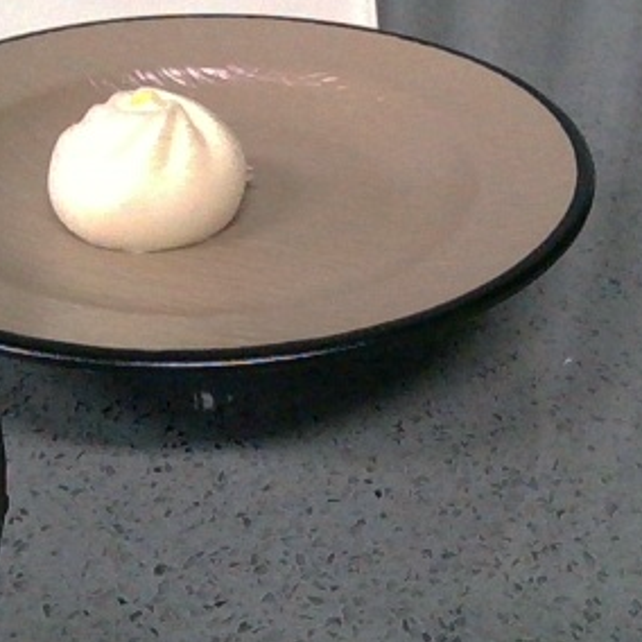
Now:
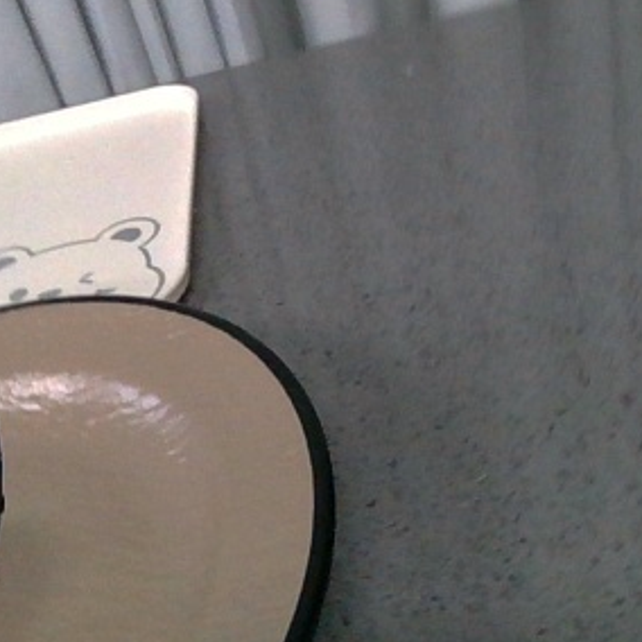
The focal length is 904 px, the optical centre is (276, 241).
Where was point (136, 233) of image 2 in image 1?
hidden
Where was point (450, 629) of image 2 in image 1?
out of view
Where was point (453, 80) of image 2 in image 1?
[599, 7]
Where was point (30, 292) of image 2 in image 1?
hidden
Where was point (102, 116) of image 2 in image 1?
out of view
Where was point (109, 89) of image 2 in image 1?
out of view
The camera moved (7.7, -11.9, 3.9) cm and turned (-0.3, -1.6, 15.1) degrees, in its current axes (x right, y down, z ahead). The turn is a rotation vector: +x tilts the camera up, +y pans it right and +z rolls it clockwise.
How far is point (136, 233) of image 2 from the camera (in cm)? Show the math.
Match in image 1: hidden, so can't triangulate
Depth ≈ 46.9 cm
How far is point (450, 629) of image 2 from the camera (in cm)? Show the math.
Match in image 1: out of view, so can't triangulate
Depth ≈ 23.9 cm
